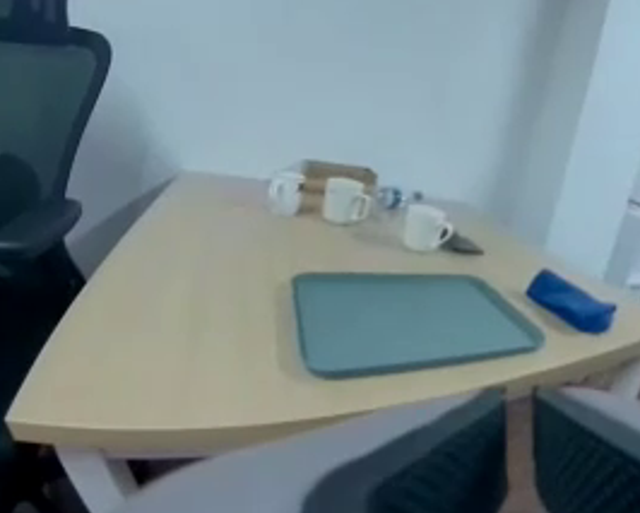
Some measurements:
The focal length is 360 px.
<question>Point <323, 140> closer than 110 in to the lens? Answer yes or no.</question>
<answer>Yes.</answer>
<question>At which pixel can you see the tray, and how far away, in inches?</question>
<answer><417, 319>, 21.4 in</answer>
